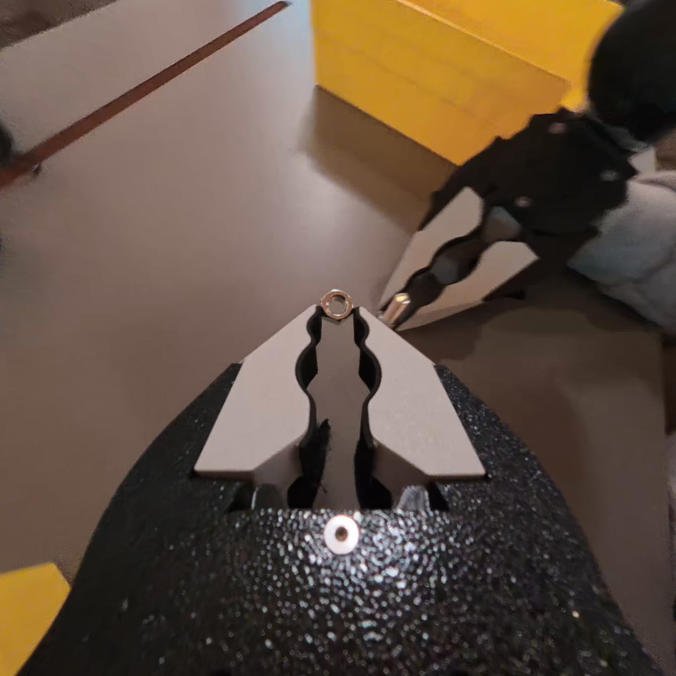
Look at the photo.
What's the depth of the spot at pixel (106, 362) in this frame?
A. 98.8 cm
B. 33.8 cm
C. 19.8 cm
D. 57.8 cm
C
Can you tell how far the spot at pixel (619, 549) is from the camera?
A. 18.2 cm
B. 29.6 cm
A
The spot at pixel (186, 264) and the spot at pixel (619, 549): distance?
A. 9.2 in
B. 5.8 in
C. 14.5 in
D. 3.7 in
C
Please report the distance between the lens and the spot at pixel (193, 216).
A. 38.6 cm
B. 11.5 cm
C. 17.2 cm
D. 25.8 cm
D
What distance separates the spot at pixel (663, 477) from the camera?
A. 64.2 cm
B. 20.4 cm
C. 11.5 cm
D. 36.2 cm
B
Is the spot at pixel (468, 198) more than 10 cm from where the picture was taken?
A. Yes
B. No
A
